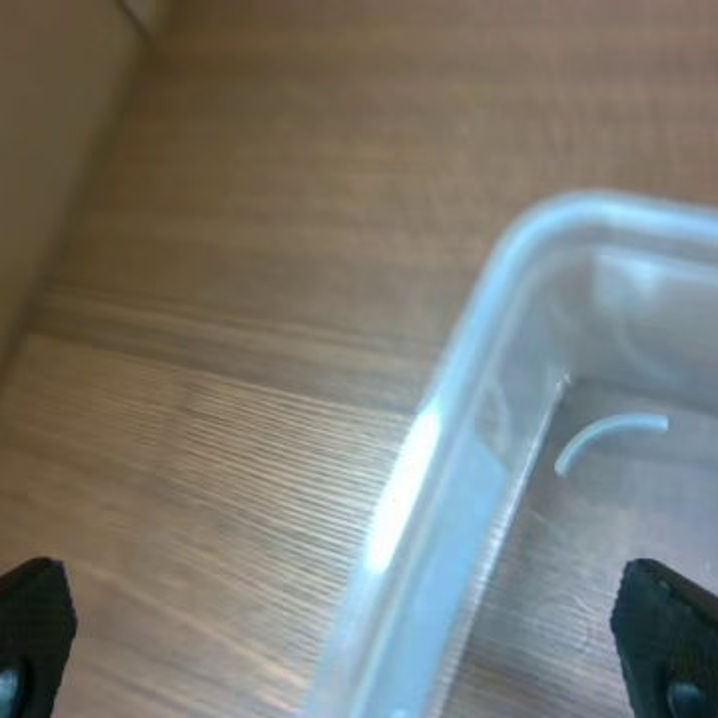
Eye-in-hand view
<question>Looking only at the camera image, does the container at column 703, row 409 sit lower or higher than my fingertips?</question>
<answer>higher</answer>
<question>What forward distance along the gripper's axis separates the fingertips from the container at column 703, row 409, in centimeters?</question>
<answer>11.1 cm</answer>
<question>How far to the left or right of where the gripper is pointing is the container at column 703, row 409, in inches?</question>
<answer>4.6 in to the right</answer>
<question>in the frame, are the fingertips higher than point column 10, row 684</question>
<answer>yes</answer>
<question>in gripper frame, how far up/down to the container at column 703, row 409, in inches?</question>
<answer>1.4 in down</answer>
